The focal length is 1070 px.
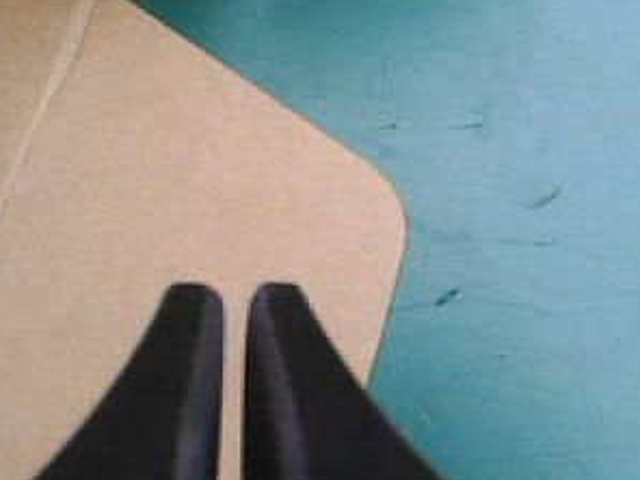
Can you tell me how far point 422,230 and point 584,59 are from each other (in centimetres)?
5.7

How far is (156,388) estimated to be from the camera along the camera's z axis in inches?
3.75

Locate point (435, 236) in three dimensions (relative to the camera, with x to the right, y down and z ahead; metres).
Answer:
(0.027, -0.001, 0.259)

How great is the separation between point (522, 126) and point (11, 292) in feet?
0.43

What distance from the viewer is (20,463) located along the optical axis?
10.02 inches

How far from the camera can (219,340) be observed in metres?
0.10

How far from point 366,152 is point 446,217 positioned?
2.4 cm

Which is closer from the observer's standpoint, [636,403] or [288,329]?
[288,329]

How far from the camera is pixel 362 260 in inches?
10.11

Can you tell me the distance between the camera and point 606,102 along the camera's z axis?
26.0 cm

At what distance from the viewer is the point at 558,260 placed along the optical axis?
257 millimetres

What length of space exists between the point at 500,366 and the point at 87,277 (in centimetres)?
9.9

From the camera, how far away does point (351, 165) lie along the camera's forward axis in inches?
10.21

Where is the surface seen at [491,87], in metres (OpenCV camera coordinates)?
(0.042, -0.037, 0.262)

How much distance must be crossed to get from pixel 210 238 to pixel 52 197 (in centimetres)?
4.1

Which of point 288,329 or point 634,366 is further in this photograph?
point 634,366

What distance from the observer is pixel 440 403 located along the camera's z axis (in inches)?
10.03

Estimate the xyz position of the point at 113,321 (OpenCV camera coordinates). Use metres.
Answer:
(-0.049, 0.019, 0.258)

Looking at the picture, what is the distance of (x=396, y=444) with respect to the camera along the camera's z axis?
9.1 cm
